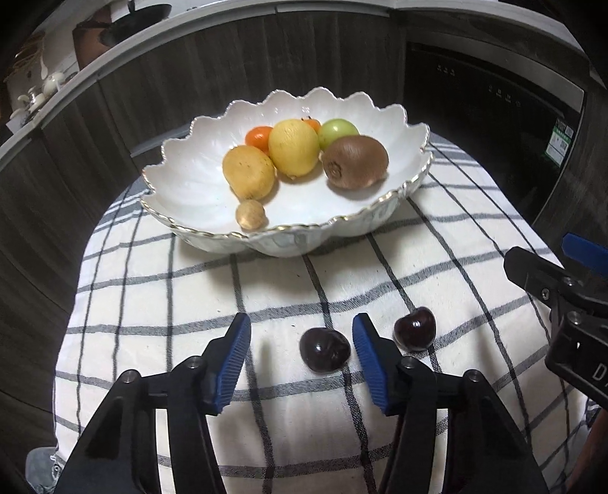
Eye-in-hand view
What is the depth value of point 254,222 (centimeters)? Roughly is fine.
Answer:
~19 cm
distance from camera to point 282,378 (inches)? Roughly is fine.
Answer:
~5 in
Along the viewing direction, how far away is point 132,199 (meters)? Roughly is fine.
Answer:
~0.28 m
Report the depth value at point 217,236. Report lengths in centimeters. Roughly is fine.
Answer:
~13 cm
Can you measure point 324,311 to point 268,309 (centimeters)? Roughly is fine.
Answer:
~4 cm
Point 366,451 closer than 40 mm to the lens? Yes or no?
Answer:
No
